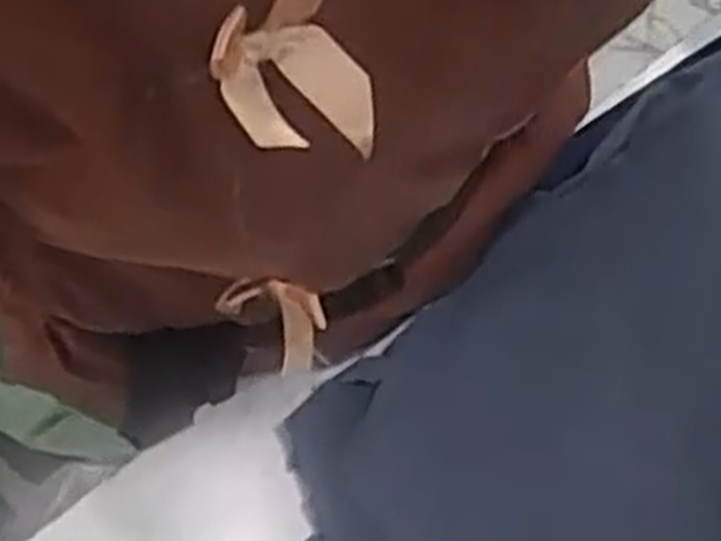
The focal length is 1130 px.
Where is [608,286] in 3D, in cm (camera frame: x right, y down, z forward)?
(10.8, 0.7, 48.8)

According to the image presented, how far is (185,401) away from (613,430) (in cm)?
18.4

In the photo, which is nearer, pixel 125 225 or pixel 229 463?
pixel 125 225

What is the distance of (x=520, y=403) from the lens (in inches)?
19.19

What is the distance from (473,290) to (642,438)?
98mm

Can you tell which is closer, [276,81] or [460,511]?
[276,81]

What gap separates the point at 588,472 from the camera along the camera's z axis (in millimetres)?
473

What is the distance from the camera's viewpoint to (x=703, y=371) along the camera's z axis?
46.8cm

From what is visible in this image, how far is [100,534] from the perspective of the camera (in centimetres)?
55.0

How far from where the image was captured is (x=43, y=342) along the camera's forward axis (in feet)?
1.66

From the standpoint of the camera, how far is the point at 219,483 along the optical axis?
1.832ft

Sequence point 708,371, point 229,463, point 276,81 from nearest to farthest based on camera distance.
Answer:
1. point 276,81
2. point 708,371
3. point 229,463

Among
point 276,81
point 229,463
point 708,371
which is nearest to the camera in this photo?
point 276,81

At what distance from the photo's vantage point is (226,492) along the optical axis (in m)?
0.56

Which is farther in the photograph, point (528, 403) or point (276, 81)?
point (528, 403)

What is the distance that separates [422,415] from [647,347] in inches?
4.05

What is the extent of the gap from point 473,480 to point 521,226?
0.12m

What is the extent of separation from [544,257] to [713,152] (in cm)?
8.5

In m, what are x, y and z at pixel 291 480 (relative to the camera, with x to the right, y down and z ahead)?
(-0.034, 0.104, 0.558)

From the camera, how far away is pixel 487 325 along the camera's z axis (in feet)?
1.64

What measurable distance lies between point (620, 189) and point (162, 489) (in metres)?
0.26

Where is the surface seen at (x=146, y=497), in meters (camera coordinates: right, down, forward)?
(-0.105, 0.112, 0.556)

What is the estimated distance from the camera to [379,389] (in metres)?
0.51
